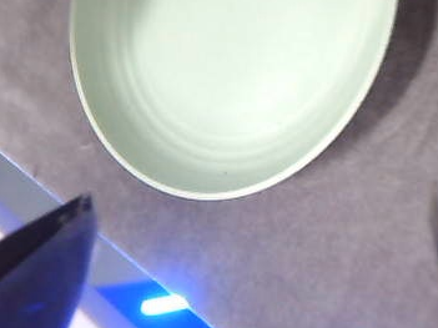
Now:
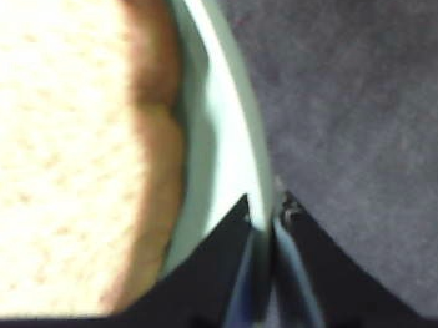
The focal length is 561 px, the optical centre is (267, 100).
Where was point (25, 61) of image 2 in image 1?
out of view
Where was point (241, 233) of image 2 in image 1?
on the gripper
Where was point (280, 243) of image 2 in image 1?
on the gripper
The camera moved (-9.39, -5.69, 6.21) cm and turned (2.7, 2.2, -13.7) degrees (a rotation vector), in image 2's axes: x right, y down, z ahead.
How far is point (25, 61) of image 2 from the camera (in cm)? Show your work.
Match in image 1: out of view, so can't triangulate
Estimated depth ~ 16.1 cm
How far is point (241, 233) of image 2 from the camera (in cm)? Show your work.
Match in image 1: it moves with the camera, so can't triangulate
Estimated depth ~ 10.8 cm
